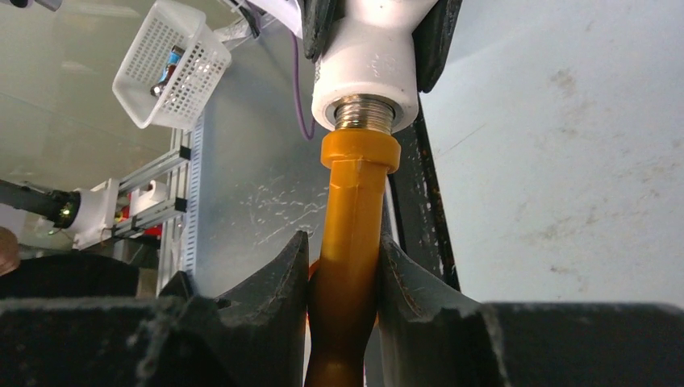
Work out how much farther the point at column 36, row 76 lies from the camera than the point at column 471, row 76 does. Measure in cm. 73.2
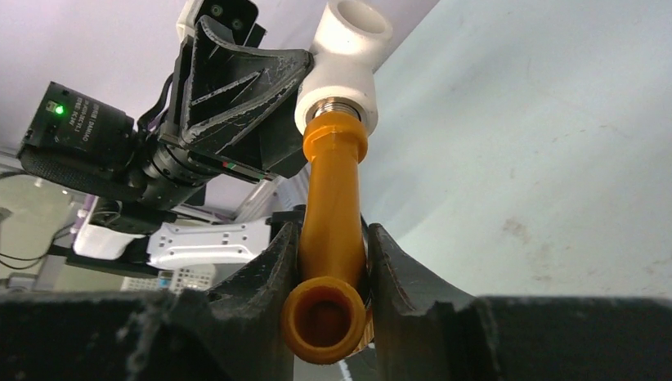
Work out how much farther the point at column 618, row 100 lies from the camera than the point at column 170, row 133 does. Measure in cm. 18.3
